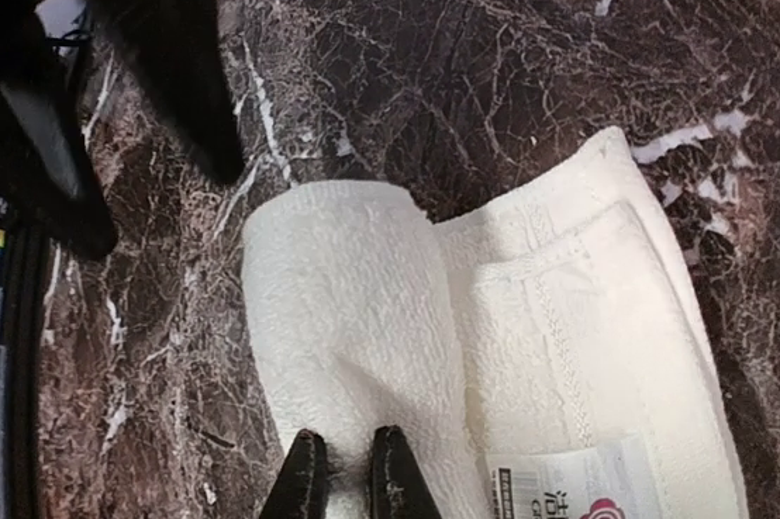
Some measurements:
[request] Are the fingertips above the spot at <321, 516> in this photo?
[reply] yes
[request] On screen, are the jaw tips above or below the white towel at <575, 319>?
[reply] below
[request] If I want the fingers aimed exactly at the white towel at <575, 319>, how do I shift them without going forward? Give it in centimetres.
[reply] right by 5.2 / up by 2.0
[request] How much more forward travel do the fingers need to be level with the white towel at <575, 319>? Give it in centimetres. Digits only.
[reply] 1.8
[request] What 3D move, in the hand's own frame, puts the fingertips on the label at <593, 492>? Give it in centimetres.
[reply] right by 5.3 / down by 0.5 / back by 1.4
